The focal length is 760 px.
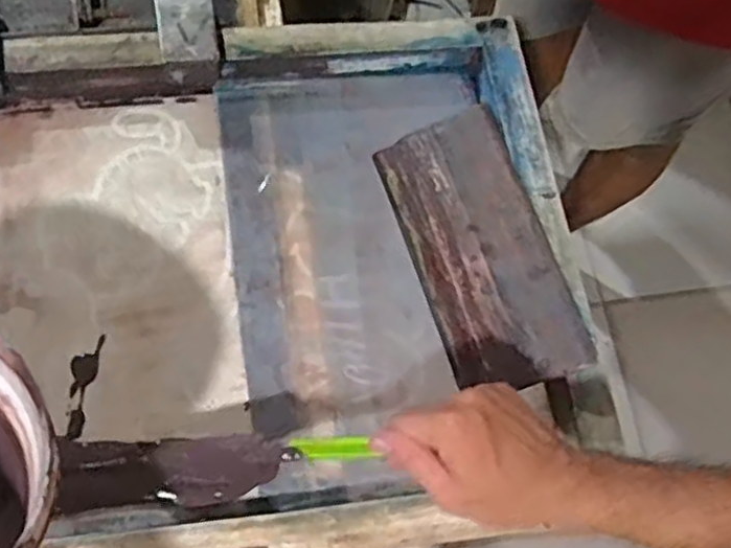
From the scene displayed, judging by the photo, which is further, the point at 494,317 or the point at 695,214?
the point at 695,214

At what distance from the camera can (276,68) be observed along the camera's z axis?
706mm

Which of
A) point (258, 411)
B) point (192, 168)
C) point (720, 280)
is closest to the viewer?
point (258, 411)

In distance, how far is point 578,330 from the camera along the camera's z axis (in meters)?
0.637

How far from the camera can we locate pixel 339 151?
0.714m

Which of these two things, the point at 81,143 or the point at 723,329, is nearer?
the point at 81,143

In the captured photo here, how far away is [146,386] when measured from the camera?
606mm

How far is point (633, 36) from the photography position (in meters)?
0.900

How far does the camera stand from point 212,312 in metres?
0.636

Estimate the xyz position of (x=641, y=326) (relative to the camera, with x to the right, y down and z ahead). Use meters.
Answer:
(0.523, 0.103, 1.522)

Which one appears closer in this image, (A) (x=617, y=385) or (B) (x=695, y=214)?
(A) (x=617, y=385)

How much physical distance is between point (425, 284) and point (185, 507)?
0.280m

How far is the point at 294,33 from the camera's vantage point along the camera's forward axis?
2.357 ft

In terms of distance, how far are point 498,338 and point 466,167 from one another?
155 mm

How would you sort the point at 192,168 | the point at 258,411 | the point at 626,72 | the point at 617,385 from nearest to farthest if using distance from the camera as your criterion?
the point at 258,411
the point at 192,168
the point at 626,72
the point at 617,385

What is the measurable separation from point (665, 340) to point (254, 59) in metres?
1.110

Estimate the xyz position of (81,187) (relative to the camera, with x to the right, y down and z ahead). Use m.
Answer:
(-0.254, -0.077, 0.654)

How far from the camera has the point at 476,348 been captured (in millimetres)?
644

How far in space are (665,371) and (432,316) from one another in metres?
0.987

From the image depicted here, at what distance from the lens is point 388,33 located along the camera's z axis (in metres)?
0.716

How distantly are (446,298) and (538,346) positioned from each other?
8.7 cm

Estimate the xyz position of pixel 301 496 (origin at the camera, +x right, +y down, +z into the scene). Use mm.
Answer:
(-51, 178, 597)

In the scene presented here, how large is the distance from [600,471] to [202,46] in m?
0.470
